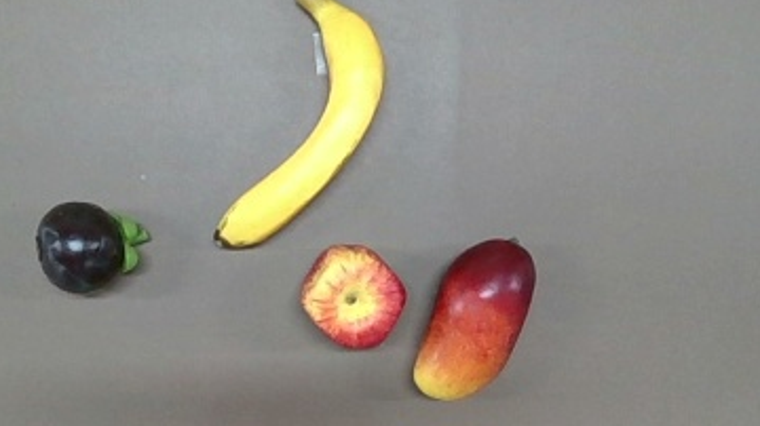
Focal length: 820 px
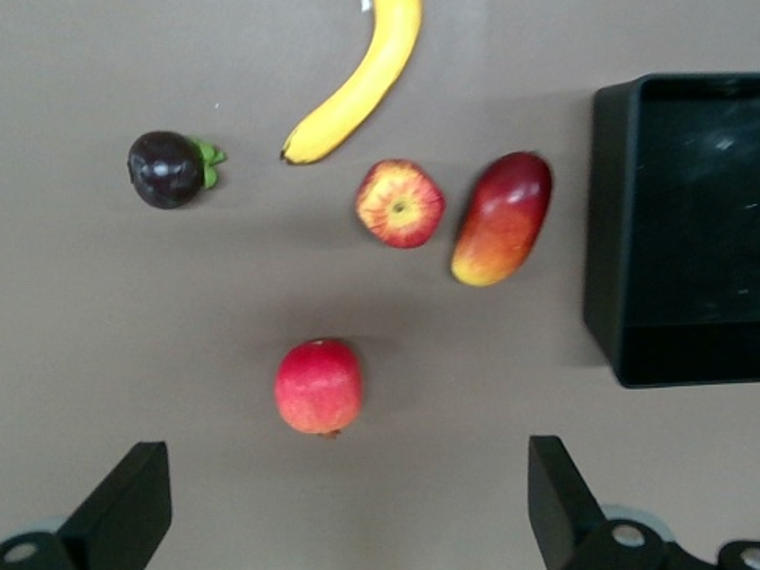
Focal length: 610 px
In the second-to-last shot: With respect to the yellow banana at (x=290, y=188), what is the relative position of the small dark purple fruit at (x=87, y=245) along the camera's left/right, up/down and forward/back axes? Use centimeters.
left 13.4cm / down 3.9cm / back 1.4cm
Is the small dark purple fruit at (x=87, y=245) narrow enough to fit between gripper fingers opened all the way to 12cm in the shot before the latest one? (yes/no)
yes
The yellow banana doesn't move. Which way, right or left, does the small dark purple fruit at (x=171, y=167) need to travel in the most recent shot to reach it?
right
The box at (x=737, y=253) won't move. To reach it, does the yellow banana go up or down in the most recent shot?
down
